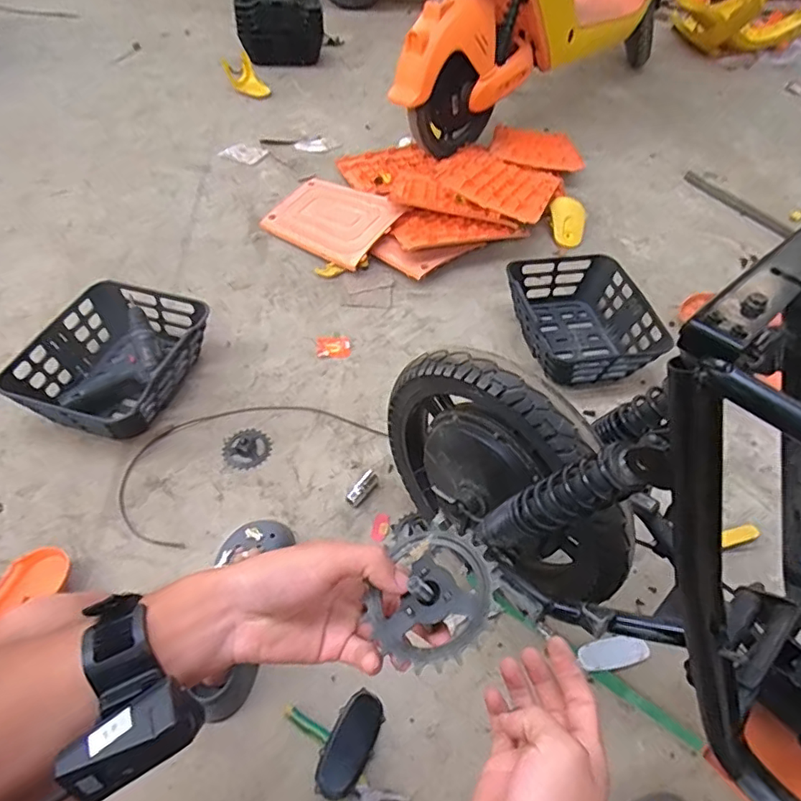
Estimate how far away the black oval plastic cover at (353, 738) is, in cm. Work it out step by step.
Opposite edges: (375, 695), (324, 797)
Actual size ≈ 14.8 cm
Size in the image = sqrt((375 - 324)^2 + (797 - 695)^2) = 114 px
Focal length ≈ 550 px
Distance = focal length * actual size / size in the image = 550 * 14.8 / 114 = 71.4 cm
